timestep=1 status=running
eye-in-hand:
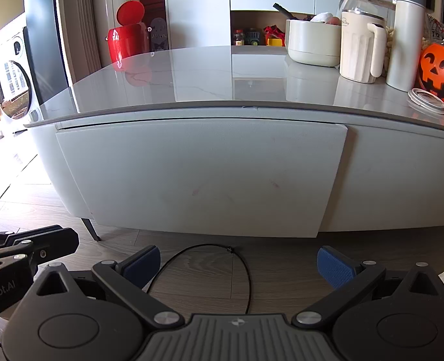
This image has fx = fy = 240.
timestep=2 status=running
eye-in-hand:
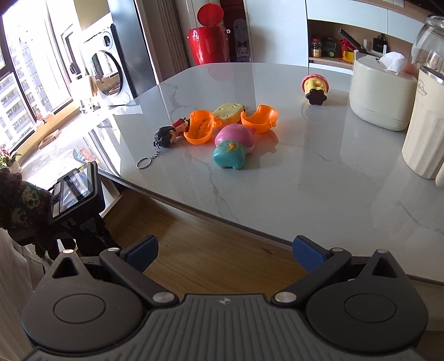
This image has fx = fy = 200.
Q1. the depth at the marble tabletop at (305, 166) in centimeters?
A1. 23.2

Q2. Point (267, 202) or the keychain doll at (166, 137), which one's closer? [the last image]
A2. point (267, 202)

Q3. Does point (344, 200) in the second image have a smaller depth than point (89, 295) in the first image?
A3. no

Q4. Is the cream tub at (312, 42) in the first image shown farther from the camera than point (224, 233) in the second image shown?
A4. yes

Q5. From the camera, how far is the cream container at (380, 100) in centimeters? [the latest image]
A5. 23.0

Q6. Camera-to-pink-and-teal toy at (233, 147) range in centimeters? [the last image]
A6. 23.0

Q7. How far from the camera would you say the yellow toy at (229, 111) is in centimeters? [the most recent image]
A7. 29.7

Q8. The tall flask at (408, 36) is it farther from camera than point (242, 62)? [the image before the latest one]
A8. no

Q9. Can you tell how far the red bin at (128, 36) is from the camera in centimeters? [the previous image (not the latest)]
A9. 114.6

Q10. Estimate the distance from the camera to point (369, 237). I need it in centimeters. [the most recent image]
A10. 15.6

